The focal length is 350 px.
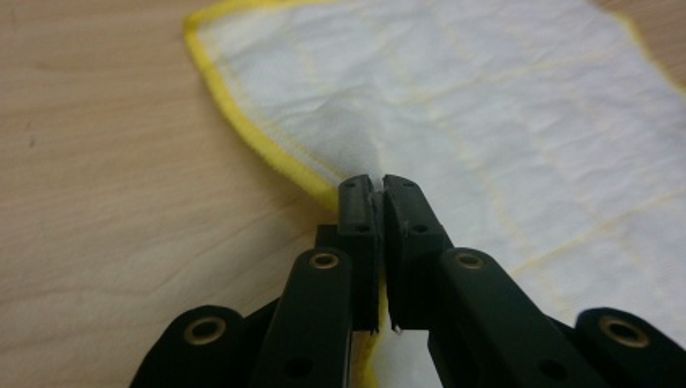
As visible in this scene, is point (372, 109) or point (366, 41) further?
point (366, 41)

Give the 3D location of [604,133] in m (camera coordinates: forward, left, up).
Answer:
(0.183, -0.139, 0.032)

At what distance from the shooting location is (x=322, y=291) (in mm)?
63

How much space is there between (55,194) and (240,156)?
0.06 m

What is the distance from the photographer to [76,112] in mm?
136

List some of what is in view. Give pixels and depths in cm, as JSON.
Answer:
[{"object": "white yellow-edged cloth", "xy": [518, 104], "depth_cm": 18.3}]

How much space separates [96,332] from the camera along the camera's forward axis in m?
0.10

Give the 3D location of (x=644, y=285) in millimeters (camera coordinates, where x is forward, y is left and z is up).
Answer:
(142, -124, -38)

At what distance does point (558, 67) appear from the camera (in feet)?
0.67

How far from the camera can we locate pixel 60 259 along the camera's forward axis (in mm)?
109

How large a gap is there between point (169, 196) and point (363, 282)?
8.4 centimetres

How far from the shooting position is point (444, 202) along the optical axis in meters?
0.14

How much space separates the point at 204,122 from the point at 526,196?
0.14 metres

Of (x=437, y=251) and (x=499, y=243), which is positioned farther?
(x=499, y=243)

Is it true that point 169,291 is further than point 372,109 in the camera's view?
No

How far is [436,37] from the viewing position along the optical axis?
198 millimetres

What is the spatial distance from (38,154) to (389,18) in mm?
178

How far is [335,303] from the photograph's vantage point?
2.39 inches
